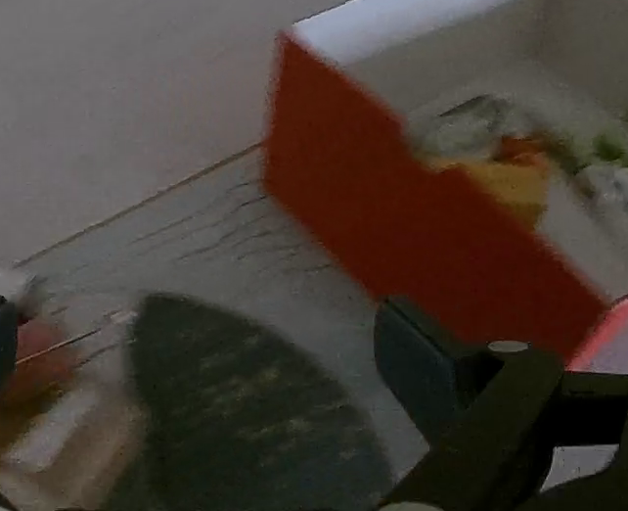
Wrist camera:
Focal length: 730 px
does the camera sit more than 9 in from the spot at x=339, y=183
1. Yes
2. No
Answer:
1
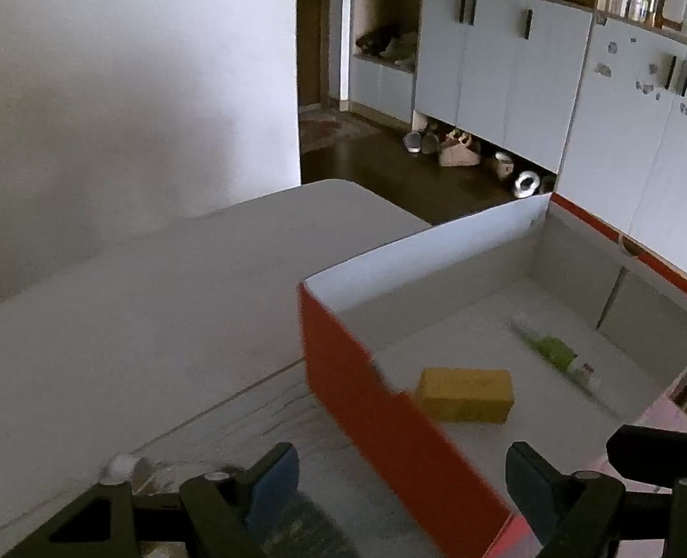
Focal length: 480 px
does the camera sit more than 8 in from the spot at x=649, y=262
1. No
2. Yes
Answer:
2
